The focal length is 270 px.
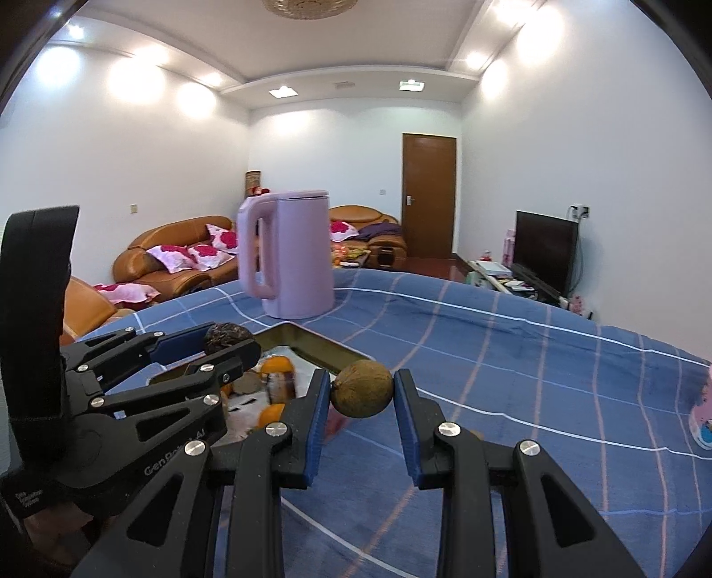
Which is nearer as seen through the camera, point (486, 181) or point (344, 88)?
point (486, 181)

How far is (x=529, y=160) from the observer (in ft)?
5.67

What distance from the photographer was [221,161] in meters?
3.27

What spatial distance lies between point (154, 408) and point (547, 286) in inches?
73.22

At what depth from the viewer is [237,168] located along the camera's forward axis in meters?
3.71

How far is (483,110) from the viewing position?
2.49 m

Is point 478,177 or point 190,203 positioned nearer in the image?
point 190,203

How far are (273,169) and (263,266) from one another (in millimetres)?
4394

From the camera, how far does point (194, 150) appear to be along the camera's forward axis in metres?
2.64

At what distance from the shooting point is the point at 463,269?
372.0 centimetres

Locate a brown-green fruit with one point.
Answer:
(363, 388)

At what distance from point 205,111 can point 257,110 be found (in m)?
1.31

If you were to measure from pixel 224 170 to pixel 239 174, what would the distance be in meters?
0.42

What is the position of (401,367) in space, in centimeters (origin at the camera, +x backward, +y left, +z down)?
(-33.2, -5.3, 7.6)

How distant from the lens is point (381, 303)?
476mm

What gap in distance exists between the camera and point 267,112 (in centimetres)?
364.9

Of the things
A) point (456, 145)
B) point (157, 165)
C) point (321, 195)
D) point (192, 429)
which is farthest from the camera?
point (456, 145)

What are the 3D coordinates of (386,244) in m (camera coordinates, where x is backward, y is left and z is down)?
(-3.324, -0.348, -0.763)
